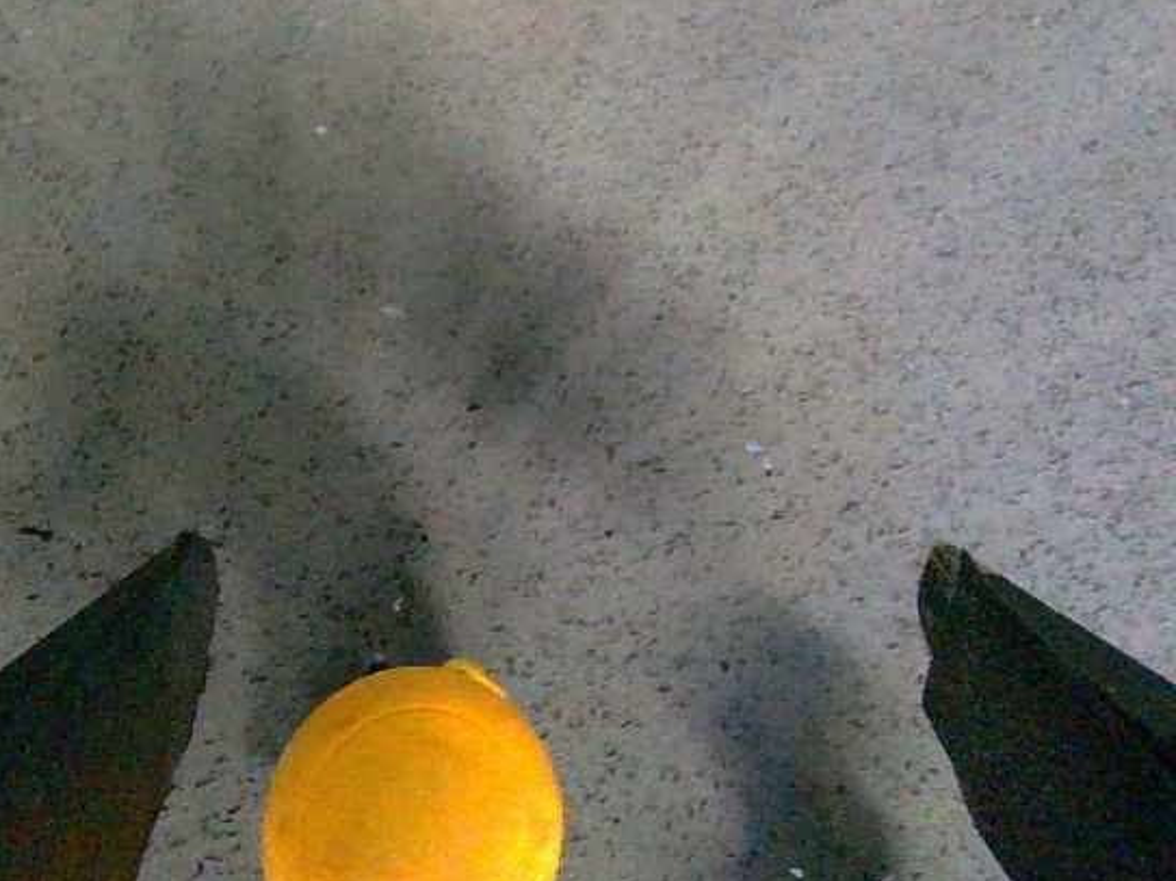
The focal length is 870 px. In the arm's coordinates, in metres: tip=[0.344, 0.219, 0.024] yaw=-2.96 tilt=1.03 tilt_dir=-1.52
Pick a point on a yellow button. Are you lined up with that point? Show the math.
Yellow button: at (414, 780)
Where the gripper would land if it went straight down: (426, 685)
Gap right in the picture ~ -0.014 m
Gap up in the picture ~ -0.023 m
Picture right, in the arm's axes = (cos(yaw), sin(yaw)) = (cos(-2.96), sin(-2.96)) = (-0.984, -0.181)
Picture up, in the arm's axes = (-sin(yaw), cos(yaw)) = (0.181, -0.984)
Move = gap right * picture right + gap up * picture up = -0.014 * (-0.984, -0.181) + (-0.023) * (0.181, -0.984) = (0.010, 0.025) m
Target = tip + move = (0.344, 0.219) + (0.010, 0.025) = (0.354, 0.244) m
Length of the move = sqrt(0.010**2 + 0.025**2) = 0.027 m
Lined up (within 0.02 m)? 0.027 >= 0.02, so no
